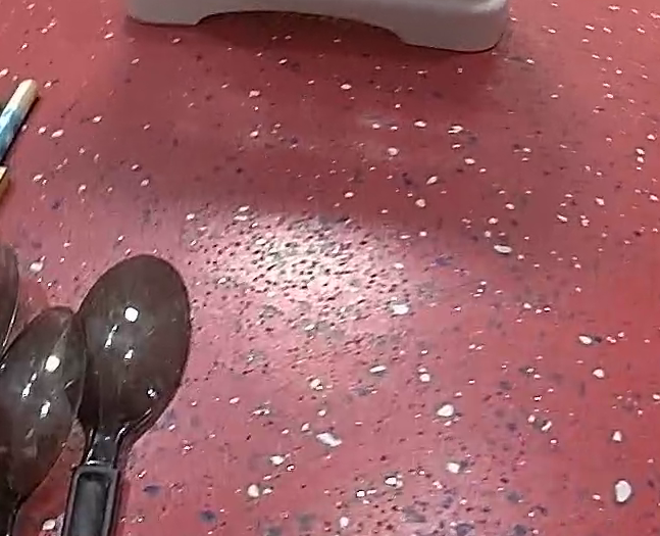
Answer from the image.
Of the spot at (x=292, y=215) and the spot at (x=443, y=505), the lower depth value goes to the spot at (x=443, y=505).
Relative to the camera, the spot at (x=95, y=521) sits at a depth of 0.121 m.
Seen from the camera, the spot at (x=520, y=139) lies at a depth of 0.201 m.
